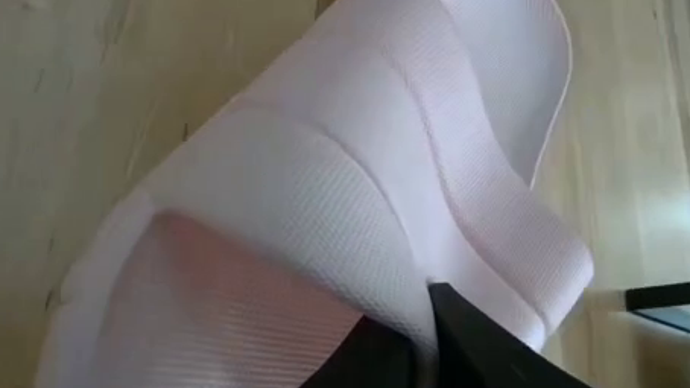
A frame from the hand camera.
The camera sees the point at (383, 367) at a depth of 0.067m.
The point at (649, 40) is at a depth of 0.355m.
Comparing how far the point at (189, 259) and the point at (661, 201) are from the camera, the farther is the point at (661, 201).
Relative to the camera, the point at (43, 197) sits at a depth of 0.111m.
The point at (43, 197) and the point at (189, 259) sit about 0.033m from each other.
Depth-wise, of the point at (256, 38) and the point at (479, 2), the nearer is the point at (256, 38).
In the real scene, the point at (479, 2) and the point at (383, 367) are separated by 0.172m, point to point.
